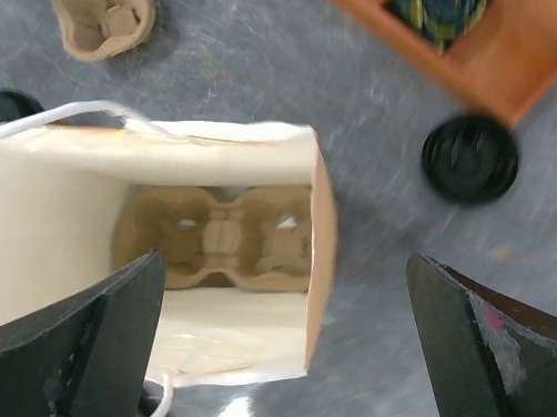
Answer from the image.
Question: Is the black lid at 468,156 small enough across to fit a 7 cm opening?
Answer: no

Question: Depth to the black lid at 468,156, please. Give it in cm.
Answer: 42.7 cm, roughly.

